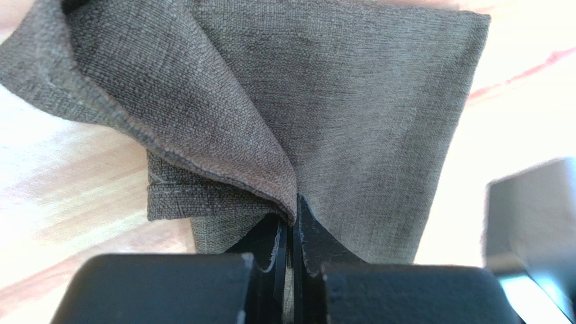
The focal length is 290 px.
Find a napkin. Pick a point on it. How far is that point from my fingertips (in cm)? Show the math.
Where the fingertips would meet: at (290, 202), depth ~ 14.9 cm
Napkin: at (351, 101), depth ~ 15.2 cm
Forward = object depth - fingertip depth = 15.2 - 14.9 = 0.3 cm
Right of the fingertips ~ 3.2 cm
Down from the fingertips ~ -5.2 cm
Distance = sqrt(forward**2 + right**2 + down**2) = sqrt(0.3**2 + 3.2**2 + (-5.2)**2) = 6.1 cm
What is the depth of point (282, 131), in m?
0.143
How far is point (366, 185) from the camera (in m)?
0.179
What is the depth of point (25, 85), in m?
0.088
